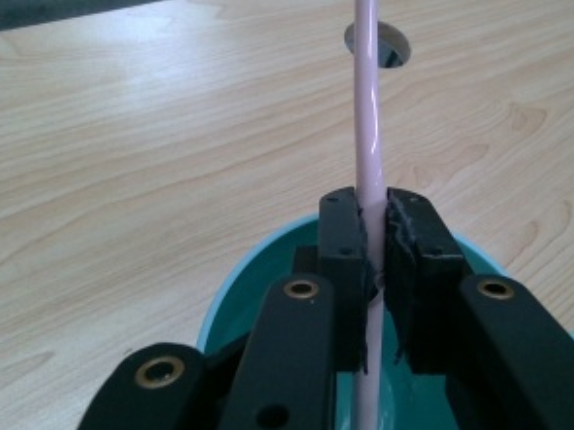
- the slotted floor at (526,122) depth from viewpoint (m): Not in this picture.
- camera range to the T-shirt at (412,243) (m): Can't see any T-shirt.
- pixel of the tabletop: (113,160)
